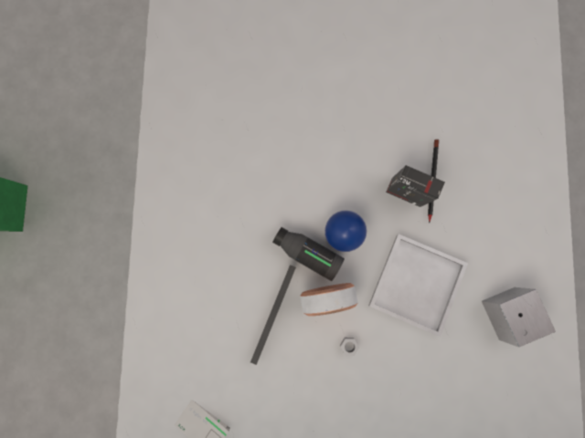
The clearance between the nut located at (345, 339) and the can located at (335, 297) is 5.1 centimetres.
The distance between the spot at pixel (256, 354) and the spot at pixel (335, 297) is 16.6 centimetres.
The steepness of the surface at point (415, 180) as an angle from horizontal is 0 deg.
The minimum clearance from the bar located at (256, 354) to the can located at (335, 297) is 2.6 centimetres.
